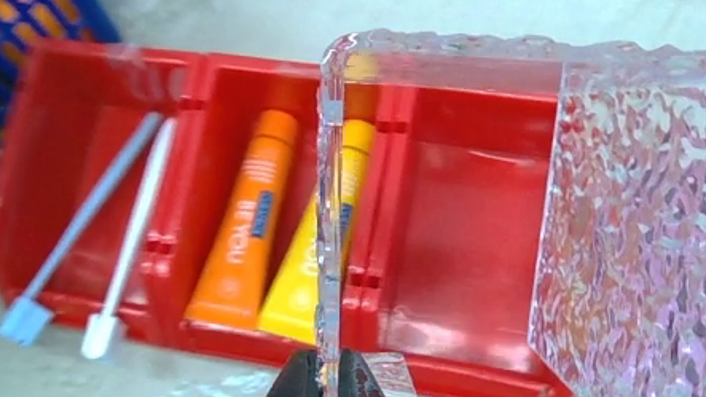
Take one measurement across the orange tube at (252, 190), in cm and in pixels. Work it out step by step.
Actual size ~ 14.7 cm
Edge pixels: (219, 323), (273, 110)
Apparent size = sqrt((273 - 219)**2 + (323 - 110)**2) = 220 px
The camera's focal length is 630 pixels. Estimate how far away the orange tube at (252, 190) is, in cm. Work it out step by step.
Depth = focal length * actual size / apparent size = 630 * 14.7 / 220 = 42.1 cm
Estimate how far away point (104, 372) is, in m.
0.437
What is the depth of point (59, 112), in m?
0.422
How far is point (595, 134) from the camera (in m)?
0.177
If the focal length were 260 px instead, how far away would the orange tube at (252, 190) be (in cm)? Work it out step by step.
Depth = focal length * actual size / apparent size = 260 * 14.7 / 220 = 17.4 cm
